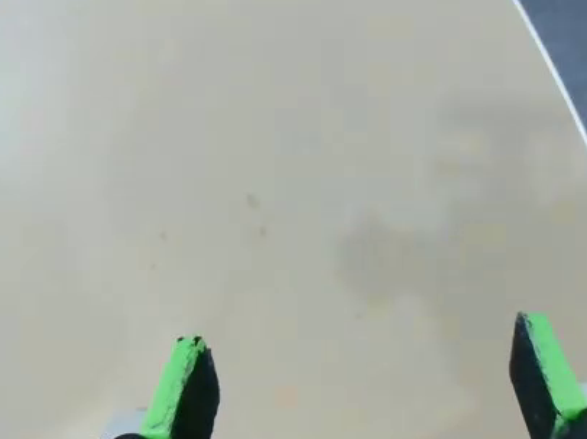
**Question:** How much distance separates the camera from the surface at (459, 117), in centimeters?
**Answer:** The camera is 32.1 centimeters from the surface at (459, 117).

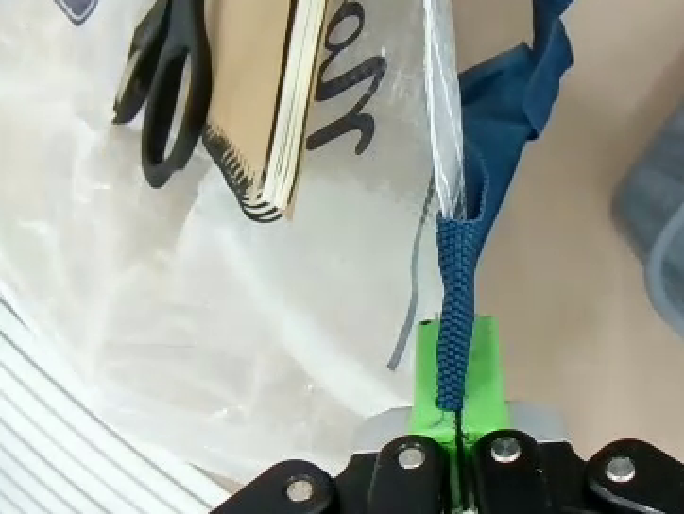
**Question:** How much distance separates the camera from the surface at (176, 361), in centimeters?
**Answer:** The camera is 38.4 centimeters from the surface at (176, 361).

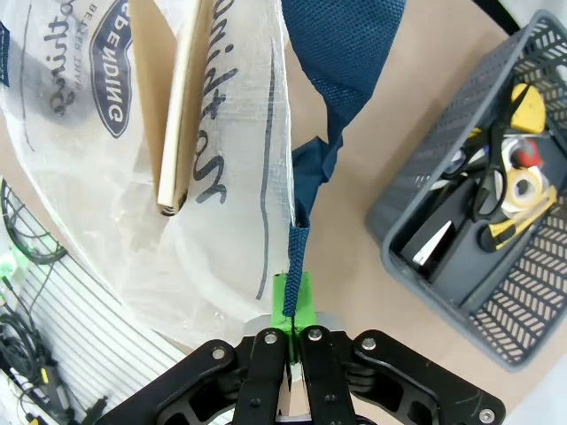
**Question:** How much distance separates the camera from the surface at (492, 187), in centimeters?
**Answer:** The camera is 30.2 centimeters from the surface at (492, 187).

